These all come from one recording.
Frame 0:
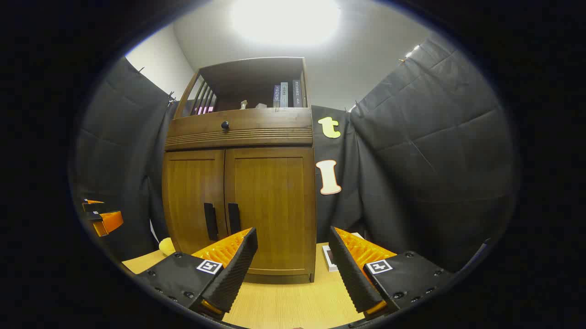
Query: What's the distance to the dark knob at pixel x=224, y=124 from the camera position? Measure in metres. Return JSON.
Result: {"estimate_m": 0.408}
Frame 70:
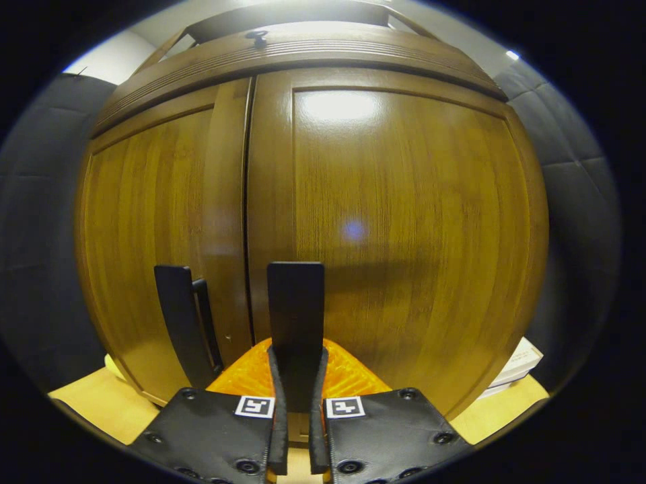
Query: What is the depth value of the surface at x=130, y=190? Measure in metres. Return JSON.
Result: {"estimate_m": 0.135}
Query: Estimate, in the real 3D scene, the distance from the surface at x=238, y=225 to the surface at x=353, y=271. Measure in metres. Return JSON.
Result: {"estimate_m": 0.089}
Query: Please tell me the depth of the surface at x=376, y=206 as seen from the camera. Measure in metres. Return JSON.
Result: {"estimate_m": 0.148}
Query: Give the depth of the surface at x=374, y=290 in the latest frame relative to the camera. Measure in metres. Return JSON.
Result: {"estimate_m": 0.154}
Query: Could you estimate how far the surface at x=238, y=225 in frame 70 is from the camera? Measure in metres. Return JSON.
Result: {"estimate_m": 0.143}
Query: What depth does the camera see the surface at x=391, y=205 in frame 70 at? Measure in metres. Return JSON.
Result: {"estimate_m": 0.149}
